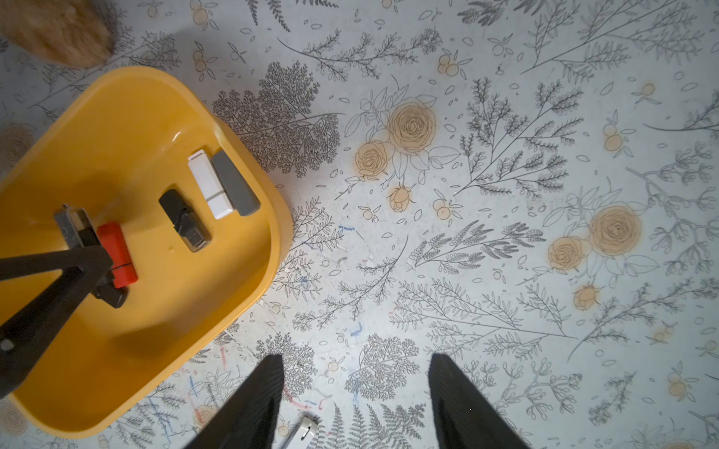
Seen from the camera, the spot at pixel [221, 296] lies at a depth of 0.231 metres.
Seen from the camera, the spot at pixel [241, 420] lies at a depth of 0.064 metres.
Seen from the camera, the spot at pixel [456, 75] lies at a depth of 0.202 metres.
Seen from the camera, the spot at pixel [521, 215] lies at a depth of 0.209 metres.
Seen from the camera, the spot at pixel [462, 85] lies at a depth of 0.203 metres.
Seen from the camera, the spot at pixel [578, 201] lies at a depth of 0.205 metres.
In camera coordinates, the spot at pixel [596, 148] has a depth of 0.200 metres.
